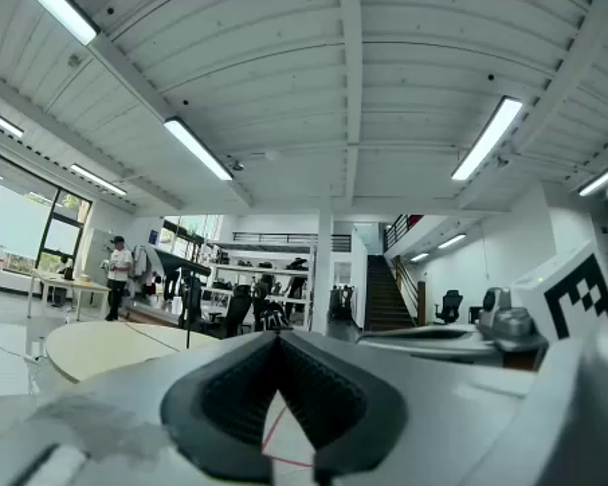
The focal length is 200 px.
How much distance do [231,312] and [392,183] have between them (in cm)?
261.2

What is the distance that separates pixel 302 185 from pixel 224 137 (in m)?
1.342

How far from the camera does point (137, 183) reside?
254.3cm

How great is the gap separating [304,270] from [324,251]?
0.457 m

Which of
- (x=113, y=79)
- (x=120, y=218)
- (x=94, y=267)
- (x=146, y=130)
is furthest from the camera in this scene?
(x=120, y=218)

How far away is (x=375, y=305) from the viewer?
15.682ft

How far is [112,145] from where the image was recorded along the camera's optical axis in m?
1.736

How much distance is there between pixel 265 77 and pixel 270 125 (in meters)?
0.529

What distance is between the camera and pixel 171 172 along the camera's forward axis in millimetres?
2478

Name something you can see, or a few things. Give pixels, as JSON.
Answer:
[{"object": "lamp", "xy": [188, 298]}]

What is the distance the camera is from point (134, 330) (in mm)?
830

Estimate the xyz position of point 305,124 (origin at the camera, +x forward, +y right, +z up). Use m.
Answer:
(1.742, 0.042, 1.119)

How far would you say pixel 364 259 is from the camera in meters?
4.494

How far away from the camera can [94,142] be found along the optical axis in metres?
1.610

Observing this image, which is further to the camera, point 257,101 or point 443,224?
point 443,224

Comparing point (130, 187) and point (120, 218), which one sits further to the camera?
point (120, 218)

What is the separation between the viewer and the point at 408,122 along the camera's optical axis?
1.651 metres

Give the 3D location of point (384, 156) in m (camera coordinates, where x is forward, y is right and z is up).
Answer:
(2.151, 0.933, 0.956)
